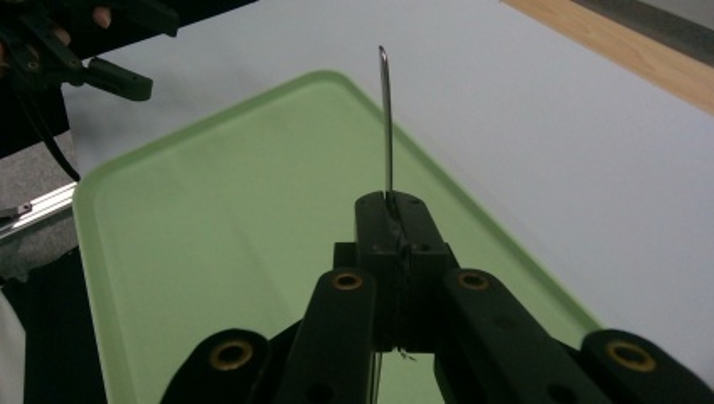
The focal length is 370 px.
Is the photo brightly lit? No, the lighting is rather dim.
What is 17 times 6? 102
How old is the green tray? Can't tell from the photo.
Need depth of pixel (644, 101) from the camera. The depth is 33.2 centimeters.
Less than 15 centimeters from the camera: is that where the tray at (211, 209) is? (Y/N) N.
What is the distance between the tray at (211, 209) and pixel (644, 101), measured point to point? 39.6 centimeters or so.
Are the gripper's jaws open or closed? The jaws are closed around a thin metal object.
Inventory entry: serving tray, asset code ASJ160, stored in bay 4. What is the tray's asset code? ASJ160
Which is at a greater distance from the camera, pixel (177, 207) or pixel (640, 298)? The farther one is pixel (177, 207).
